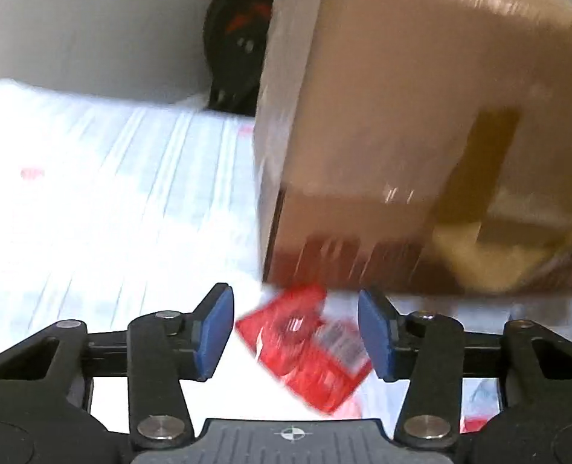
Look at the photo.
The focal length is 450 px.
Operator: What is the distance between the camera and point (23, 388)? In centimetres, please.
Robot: Around 6.5 centimetres.
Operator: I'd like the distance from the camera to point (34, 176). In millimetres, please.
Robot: 339 millimetres or so.
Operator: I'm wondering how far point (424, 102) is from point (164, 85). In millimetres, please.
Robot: The distance is about 1359 millimetres.
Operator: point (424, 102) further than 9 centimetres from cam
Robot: yes
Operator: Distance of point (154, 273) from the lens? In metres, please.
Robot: 0.293 metres.
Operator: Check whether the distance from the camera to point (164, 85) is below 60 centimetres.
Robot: no
